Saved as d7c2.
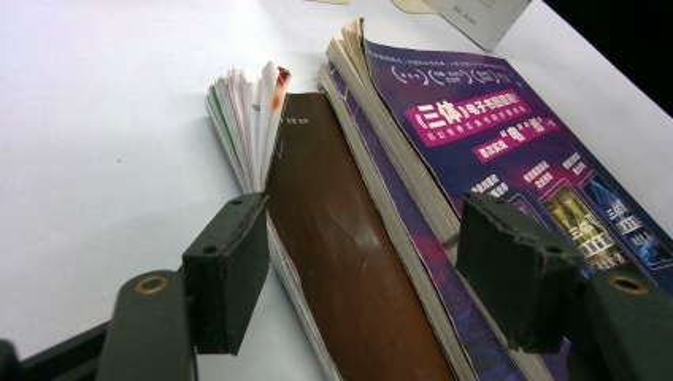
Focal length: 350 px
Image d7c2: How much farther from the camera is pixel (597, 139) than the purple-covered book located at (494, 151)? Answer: 4.5 in
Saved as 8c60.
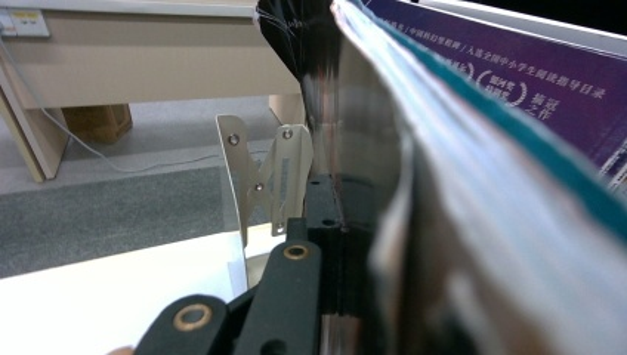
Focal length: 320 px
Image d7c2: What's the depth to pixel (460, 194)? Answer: 6.3 in
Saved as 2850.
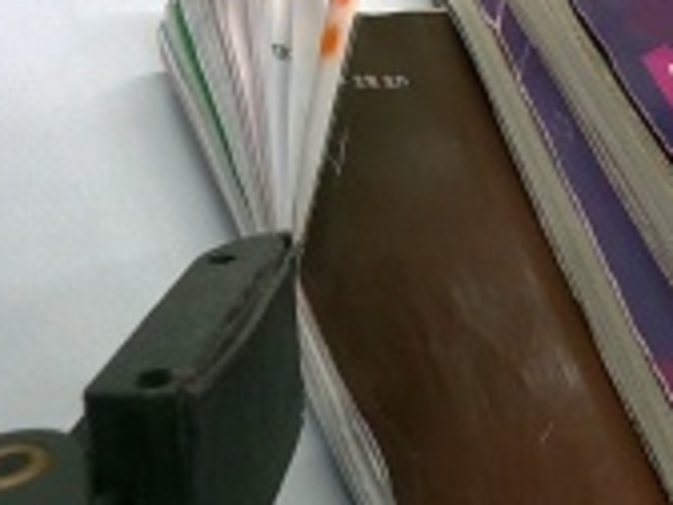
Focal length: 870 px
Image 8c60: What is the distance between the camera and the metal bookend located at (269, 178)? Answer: 12.0 in
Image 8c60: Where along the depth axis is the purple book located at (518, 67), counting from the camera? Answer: 6.6 in
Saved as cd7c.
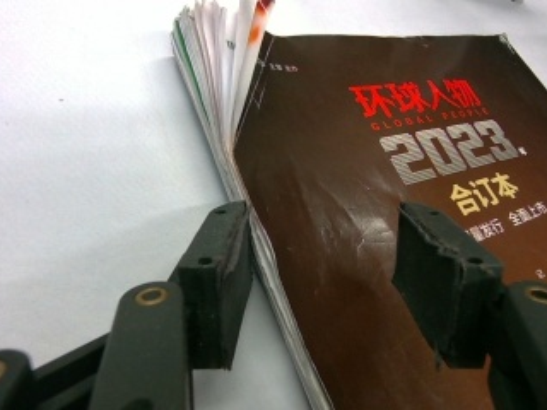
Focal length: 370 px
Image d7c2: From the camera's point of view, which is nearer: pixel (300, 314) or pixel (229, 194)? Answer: pixel (300, 314)
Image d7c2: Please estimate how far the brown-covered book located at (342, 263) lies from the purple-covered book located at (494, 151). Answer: 4.7 in
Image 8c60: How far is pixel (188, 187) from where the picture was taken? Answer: 56.5 in
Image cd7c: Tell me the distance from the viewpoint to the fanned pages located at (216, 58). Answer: 4.7 in
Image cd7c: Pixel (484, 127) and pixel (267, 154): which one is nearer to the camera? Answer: pixel (267, 154)
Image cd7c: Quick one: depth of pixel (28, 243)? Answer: 3.9 in
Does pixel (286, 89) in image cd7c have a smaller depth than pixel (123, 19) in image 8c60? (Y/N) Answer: Y
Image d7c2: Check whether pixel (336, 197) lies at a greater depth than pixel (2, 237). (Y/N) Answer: Y
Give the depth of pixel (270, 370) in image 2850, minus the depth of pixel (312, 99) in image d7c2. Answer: -3.8 in
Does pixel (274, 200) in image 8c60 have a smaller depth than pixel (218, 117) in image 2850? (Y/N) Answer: N
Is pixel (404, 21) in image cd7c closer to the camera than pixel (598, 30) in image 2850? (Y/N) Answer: N
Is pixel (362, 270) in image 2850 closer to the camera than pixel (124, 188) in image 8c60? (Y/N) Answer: Y
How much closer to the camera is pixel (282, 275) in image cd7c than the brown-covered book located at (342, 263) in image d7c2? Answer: 1.3 in
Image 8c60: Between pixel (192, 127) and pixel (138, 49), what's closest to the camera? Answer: pixel (138, 49)
